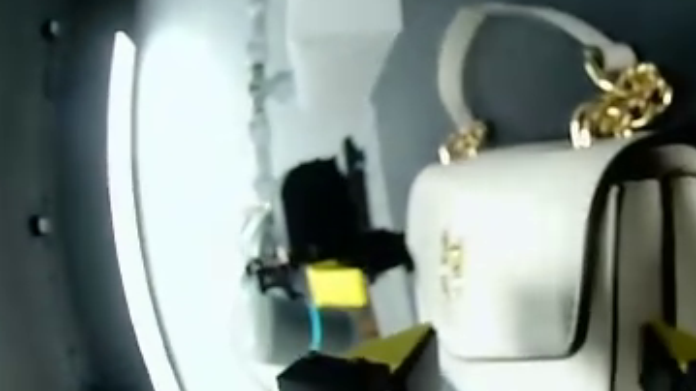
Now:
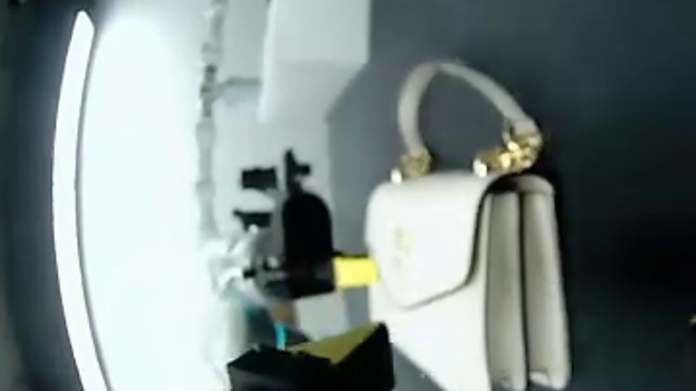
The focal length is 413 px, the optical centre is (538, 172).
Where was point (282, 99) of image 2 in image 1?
[314, 80]
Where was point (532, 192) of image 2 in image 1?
moved
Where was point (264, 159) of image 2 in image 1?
[324, 150]
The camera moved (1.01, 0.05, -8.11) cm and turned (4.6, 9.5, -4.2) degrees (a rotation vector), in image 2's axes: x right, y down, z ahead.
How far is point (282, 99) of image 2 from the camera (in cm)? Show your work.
Same point in image 1: (314, 80)
Lens distortion: too large to triangulate
Depth ≈ 57.8 cm
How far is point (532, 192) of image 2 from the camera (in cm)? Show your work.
Same point in image 1: it moved, so can't triangulate
Depth ≈ 22.2 cm
